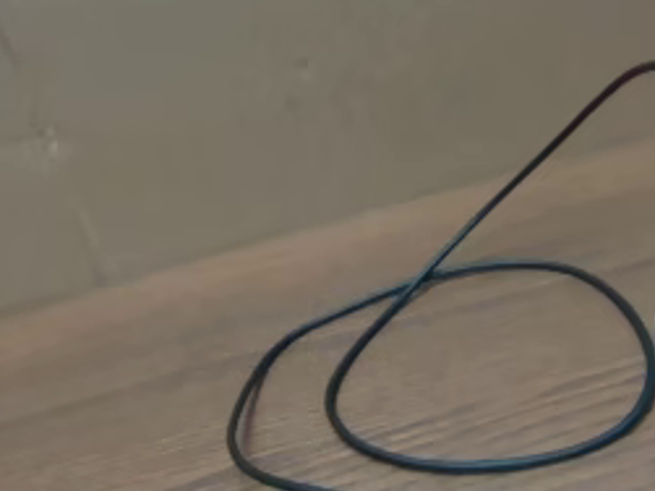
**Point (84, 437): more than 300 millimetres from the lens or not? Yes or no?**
yes

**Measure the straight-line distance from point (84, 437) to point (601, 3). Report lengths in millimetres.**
about 441 millimetres

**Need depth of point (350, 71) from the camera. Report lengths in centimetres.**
about 59.8 centimetres

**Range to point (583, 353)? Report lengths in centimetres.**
about 42.0 centimetres

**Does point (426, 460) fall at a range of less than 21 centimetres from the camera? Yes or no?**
no

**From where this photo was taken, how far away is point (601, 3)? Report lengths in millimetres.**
about 589 millimetres

